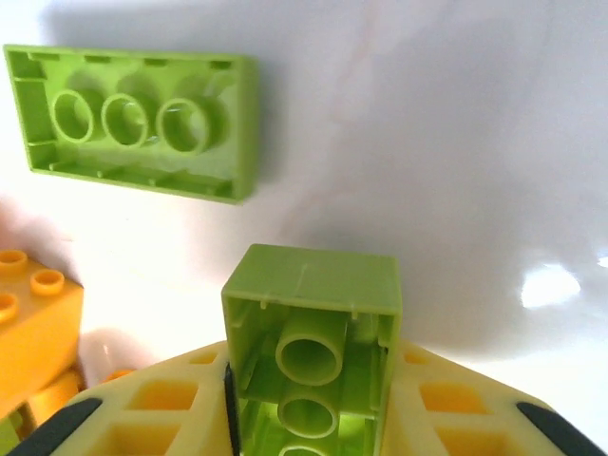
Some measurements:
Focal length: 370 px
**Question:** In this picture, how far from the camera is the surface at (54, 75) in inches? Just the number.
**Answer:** 3.6

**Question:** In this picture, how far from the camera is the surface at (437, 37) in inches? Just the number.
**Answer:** 2.9

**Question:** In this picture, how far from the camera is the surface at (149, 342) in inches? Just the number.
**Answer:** 5.1

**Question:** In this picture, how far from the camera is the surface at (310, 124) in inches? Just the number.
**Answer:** 3.4

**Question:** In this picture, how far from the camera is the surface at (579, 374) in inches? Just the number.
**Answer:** 3.4

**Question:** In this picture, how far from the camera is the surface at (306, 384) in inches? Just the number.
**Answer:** 3.0

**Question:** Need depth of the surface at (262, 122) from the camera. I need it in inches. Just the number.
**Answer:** 3.5

